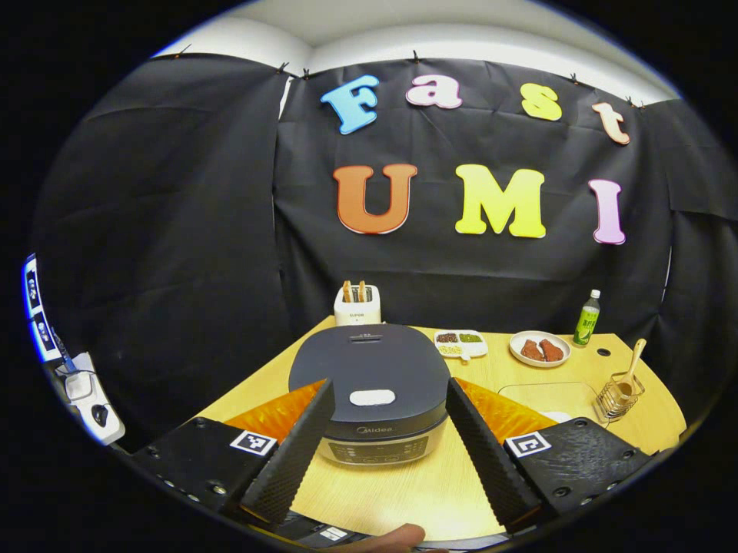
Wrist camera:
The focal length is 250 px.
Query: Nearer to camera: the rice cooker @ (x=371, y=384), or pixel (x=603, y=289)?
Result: the rice cooker @ (x=371, y=384)
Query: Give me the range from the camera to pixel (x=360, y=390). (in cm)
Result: 24cm
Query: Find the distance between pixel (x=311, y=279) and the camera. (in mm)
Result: 1000mm
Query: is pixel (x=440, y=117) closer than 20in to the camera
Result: no
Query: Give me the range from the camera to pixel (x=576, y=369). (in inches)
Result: 17in
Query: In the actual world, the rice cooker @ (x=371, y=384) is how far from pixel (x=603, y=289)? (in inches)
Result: 39in
